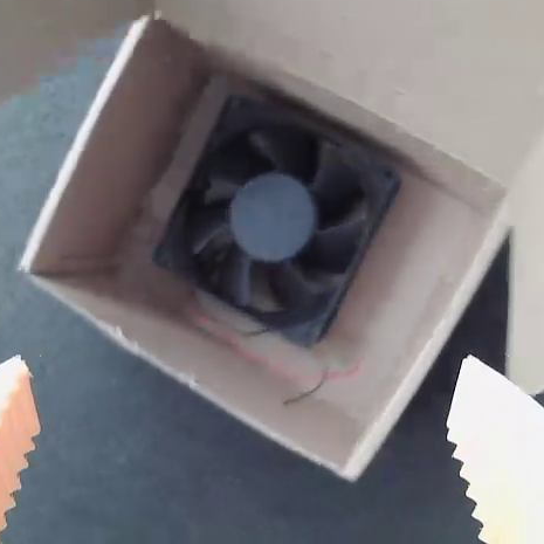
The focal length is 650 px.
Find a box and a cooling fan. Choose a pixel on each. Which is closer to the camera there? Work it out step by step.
Box: pixel (473, 78), depth ≈ 18.2 cm
Cooling fan: pixel (286, 201), depth ≈ 29.9 cm
Comparison: 18.2 < 29.9
Closer to the camera: box
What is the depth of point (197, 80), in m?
0.322
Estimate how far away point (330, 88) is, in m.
0.240
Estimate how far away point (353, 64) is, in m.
0.214
